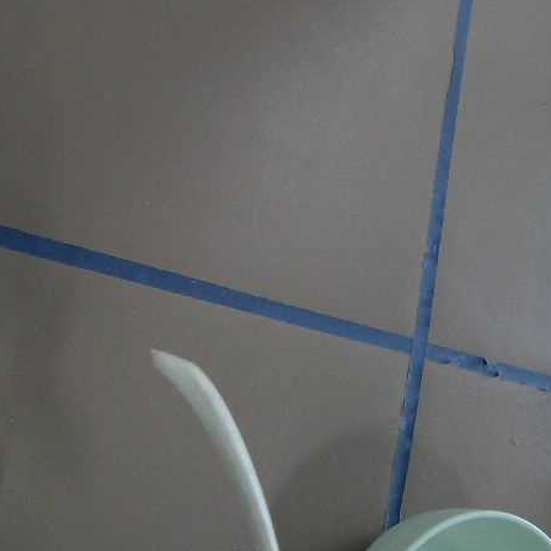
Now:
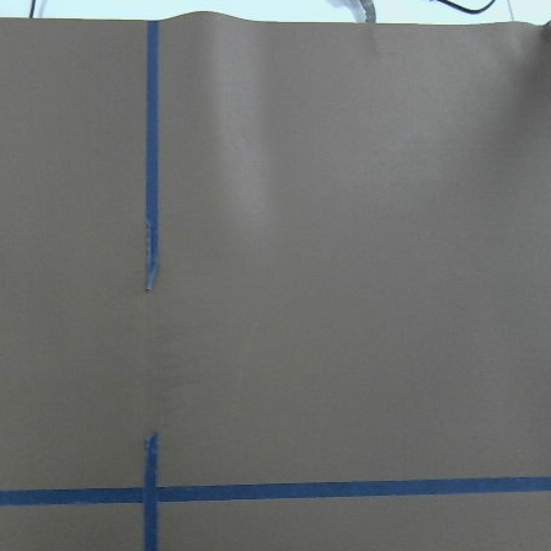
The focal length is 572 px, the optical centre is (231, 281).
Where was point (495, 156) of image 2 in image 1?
out of view
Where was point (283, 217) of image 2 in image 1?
out of view
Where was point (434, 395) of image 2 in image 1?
[164, 155]
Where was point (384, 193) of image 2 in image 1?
out of view
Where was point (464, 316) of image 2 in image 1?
[242, 72]
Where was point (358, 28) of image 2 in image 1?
out of view
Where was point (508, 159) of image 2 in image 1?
out of view
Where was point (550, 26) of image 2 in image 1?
out of view
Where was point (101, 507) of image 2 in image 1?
out of view
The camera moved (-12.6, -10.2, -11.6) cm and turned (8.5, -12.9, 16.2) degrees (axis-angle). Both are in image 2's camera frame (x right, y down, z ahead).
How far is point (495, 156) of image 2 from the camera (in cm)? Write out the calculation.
In image 1: out of view, so can't triangulate
Depth ≈ 48.0 cm
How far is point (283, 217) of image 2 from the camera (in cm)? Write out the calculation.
In image 1: out of view, so can't triangulate
Depth ≈ 45.1 cm
